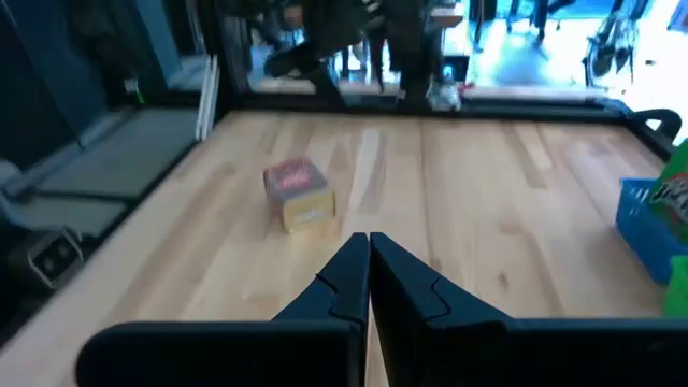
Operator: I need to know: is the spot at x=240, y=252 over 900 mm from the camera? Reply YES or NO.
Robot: NO
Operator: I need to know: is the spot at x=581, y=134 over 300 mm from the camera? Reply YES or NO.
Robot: YES
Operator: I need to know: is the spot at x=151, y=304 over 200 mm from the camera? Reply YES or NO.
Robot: YES
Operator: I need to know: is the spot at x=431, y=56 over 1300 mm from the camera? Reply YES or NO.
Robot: NO
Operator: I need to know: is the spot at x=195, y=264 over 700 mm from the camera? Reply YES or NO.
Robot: NO
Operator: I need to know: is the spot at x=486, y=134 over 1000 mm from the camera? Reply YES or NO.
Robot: NO
